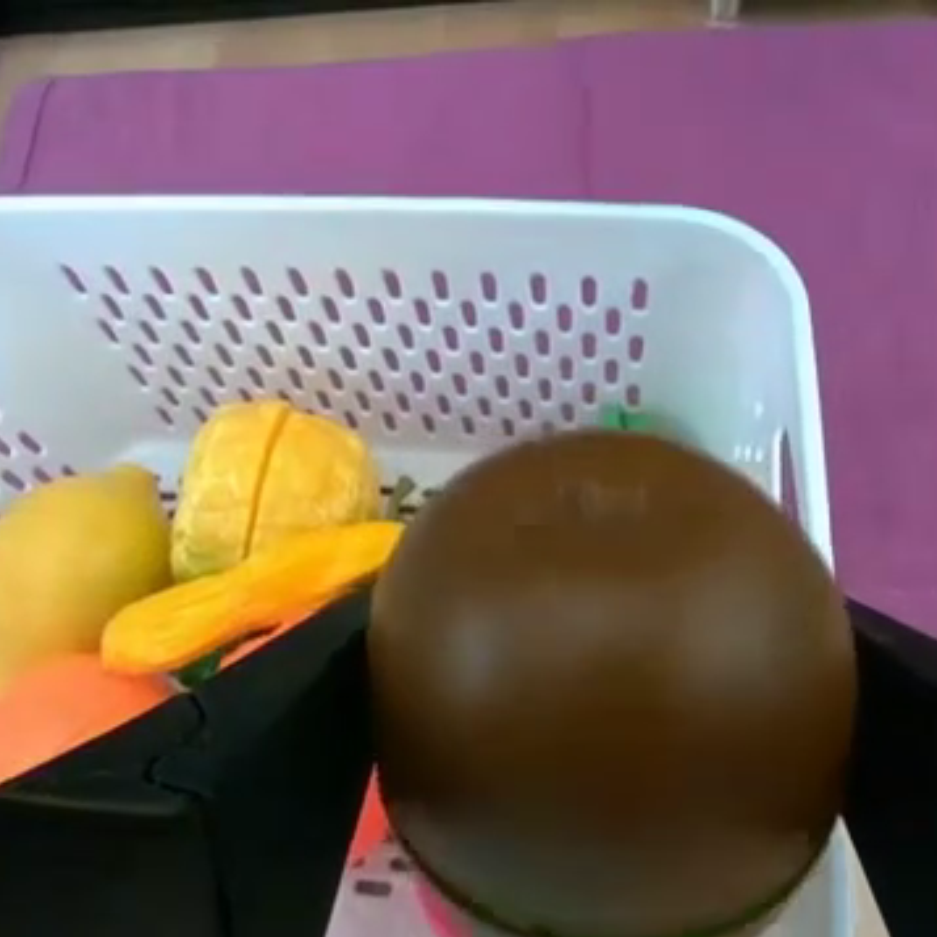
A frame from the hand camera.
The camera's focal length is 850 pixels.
The basket at (45, 329) sits 168 millimetres from the gripper's fingertips.
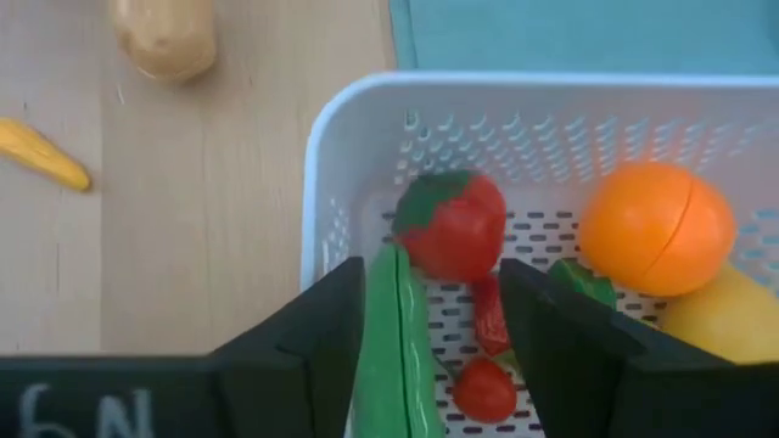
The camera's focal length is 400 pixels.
The basket at (544, 129) sits 70 millimetres from the gripper's fingertips.
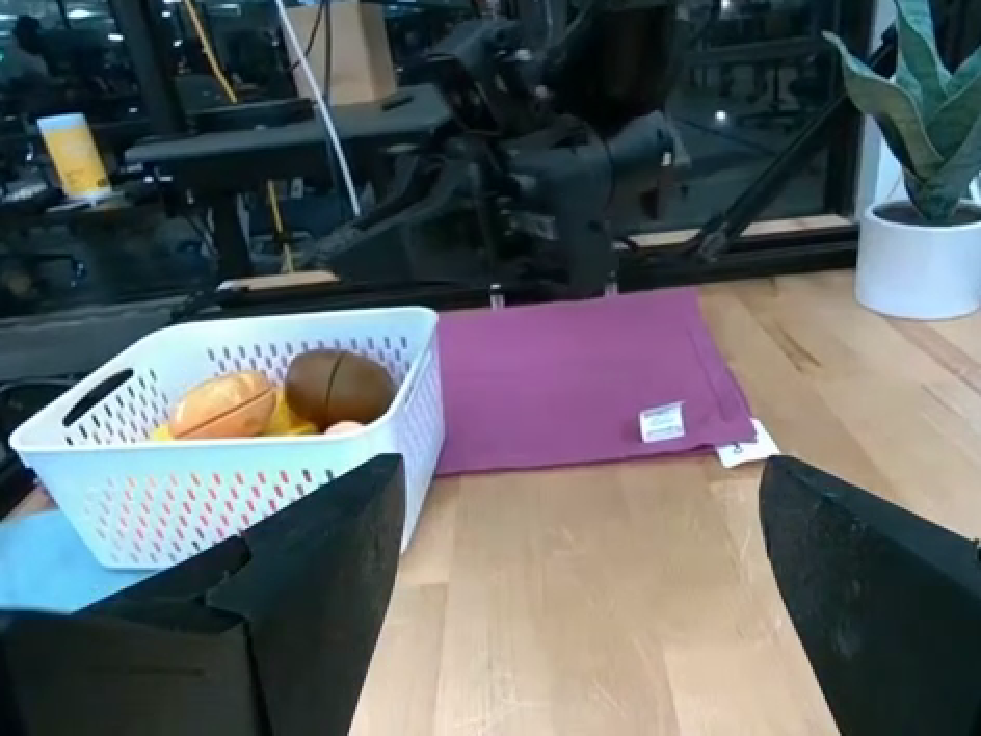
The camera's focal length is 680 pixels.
The basket at (156, 497) sits 279 millimetres from the gripper's fingertips.
